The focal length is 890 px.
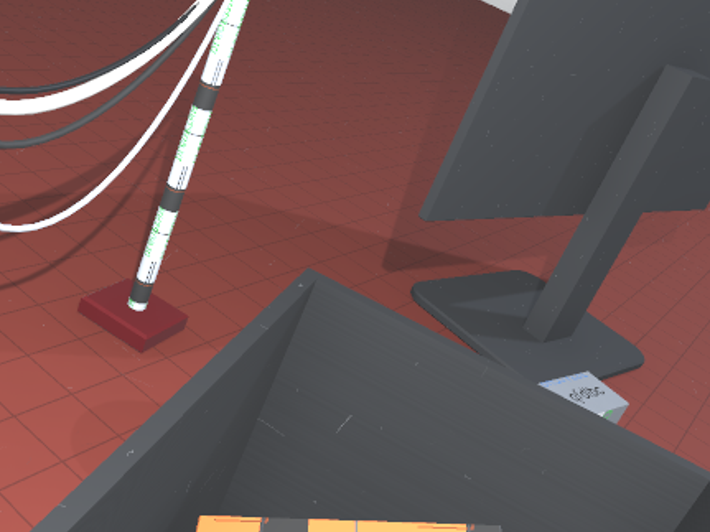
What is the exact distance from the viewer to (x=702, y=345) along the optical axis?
1.039 m

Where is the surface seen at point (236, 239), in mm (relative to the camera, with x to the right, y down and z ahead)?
(-109, -24, 810)

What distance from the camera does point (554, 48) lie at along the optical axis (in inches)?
24.58

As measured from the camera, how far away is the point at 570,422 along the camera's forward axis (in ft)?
1.279

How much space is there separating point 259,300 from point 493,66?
270mm

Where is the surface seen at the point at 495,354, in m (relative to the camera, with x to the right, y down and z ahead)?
(0.122, 0.077, 0.786)

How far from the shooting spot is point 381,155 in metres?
1.213

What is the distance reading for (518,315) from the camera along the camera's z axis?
88.2cm

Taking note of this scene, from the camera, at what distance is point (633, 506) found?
1.292ft

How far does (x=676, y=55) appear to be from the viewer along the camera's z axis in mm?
758

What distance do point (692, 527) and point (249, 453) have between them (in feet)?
0.665

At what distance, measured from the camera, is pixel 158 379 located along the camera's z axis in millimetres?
581

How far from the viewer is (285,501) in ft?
1.462

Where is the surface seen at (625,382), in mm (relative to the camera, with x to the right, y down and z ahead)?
(256, 111, 864)

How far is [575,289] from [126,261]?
0.404 metres
